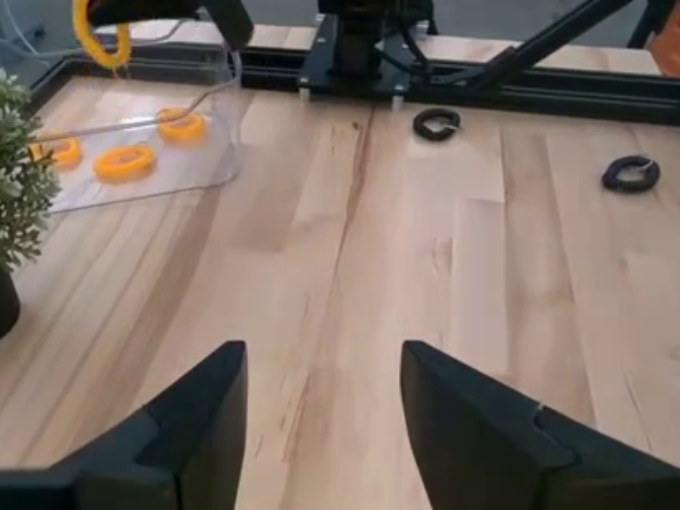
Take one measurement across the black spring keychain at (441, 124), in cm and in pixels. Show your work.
Actual span ≈ 5.0 cm
Endpoints: (413, 124), (459, 124)
Span in pixels = 459 - 413 = 46 px
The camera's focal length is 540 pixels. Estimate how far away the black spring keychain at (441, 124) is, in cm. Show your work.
Distance = focal length · actual span / span in pixels = 540 · 5.0 / 46 = 58.7 cm
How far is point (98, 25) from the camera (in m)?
0.393
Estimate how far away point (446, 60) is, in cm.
63.5
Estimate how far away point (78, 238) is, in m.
0.475
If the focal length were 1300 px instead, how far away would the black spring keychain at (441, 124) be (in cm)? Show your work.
Distance = focal length · actual span / span in pixels = 1300 · 5.0 / 46 = 141.3 cm
